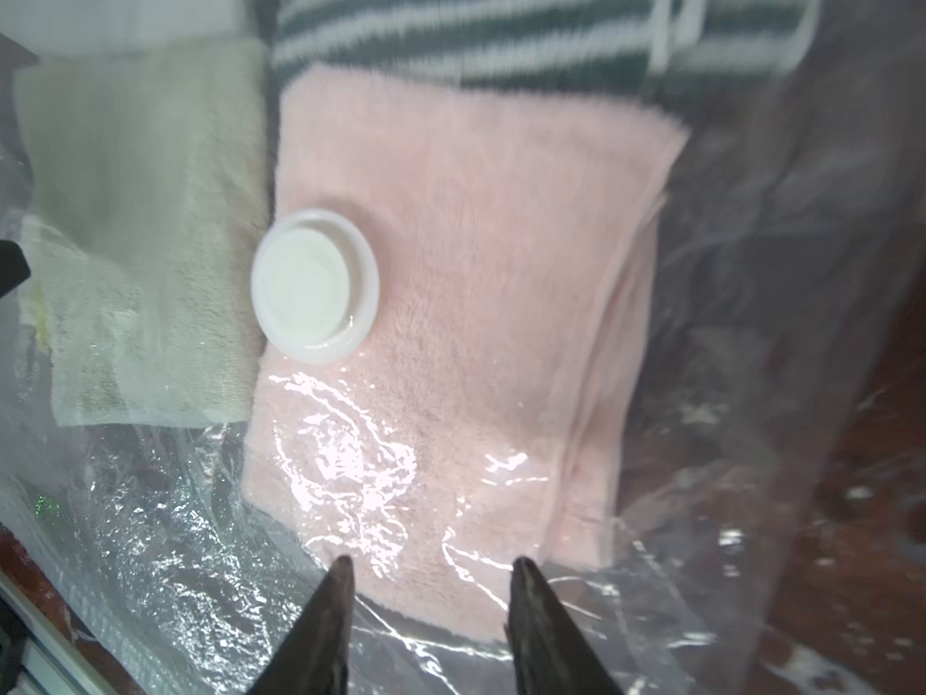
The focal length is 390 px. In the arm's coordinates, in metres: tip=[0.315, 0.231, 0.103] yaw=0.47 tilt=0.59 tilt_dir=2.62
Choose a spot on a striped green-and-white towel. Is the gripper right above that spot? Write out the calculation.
Striped green-and-white towel: pixel (491, 56)
Spot straight below the gripper: (484, 498)
Offset right in the image ≈ 0.001 m
Offset up in the image ≈ 0.159 m
Image right, in the arm's axes = (cos(yaw), sin(yaw)) = (cos(0.47), sin(0.47)) = (0.892, 0.453)
Image up, in the arm's axes = (-sin(yaw), cos(yaw)) = (-0.453, 0.892)
Move = offset right · image right + offset up · image up = 0.001 · (0.892, 0.453) + 0.159 · (-0.453, 0.892) = (-0.071, 0.142) m
Goal = tip + move = (0.315, 0.231) + (-0.071, 0.142) = (0.244, 0.373) m
Length of the move = √((-0.071)² + 0.142²) = 0.159 m
Lined up (within 0.02 m)? 0.159 ≥ 0.02, so no
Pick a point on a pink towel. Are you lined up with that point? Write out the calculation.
Pink towel: pixel (433, 454)
Spot straight below the gripper: (484, 498)
Offset right in the image ≈ -0.018 m
Offset up in the image ≈ 0.015 m
Image right, in the arm's axes = (cos(yaw), sin(yaw)) = (cos(0.47), sin(0.47)) = (0.892, 0.453)
Image up, in the arm's axes = (-sin(yaw), cos(yaw)) = (-0.453, 0.892)
Move = offset right · image right + offset up · image up = -0.018 · (0.892, 0.453) + 0.015 · (-0.453, 0.892) = (-0.023, 0.005) m
Goal = tip + move = (0.315, 0.231) + (-0.023, 0.005) = (0.292, 0.236) m
Length of the move = √((-0.023)² + 0.005²) = 0.024 m
Lined up (within 0.02 m)? 0.024 ≥ 0.02, so no
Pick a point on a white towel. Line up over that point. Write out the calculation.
White towel: pixel (144, 134)
Spot straight below the gripper: (484, 498)
Offset right in the image ≈ -0.162 m
Offset up in the image ≈ 0.147 m
Image right, in the arm's axes = (cos(yaw), sin(yaw)) = (cos(0.47), sin(0.47)) = (0.892, 0.453)
Image up, in the arm's axes = (-sin(yaw), cos(yaw)) = (-0.453, 0.892)
Move = offset right · image right + offset up · image up = -0.162 · (0.892, 0.453) + 0.147 · (-0.453, 0.892) = (-0.211, 0.058) m
Goal = tip + move = (0.315, 0.231) + (-0.211, 0.058) = (0.104, 0.289) m
Length of the move = √((-0.211)² + 0.058²) = 0.219 m
Already lined up (within 0.02 m)? 0.219 ≥ 0.02, so no
